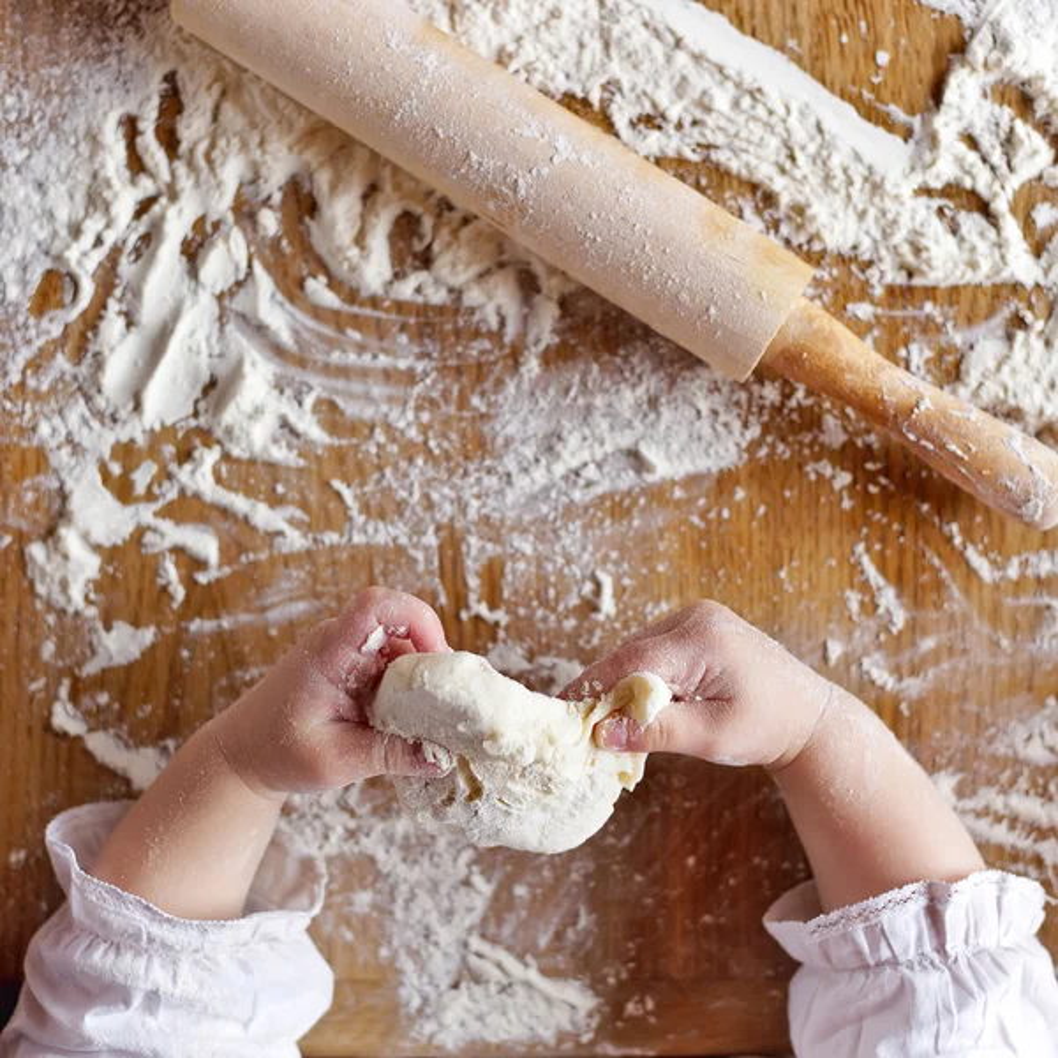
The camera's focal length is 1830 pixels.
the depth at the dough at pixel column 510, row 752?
21.6 inches
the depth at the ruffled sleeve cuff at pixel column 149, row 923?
24.0 inches
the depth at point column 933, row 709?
25.8 inches
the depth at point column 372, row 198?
25.6 inches
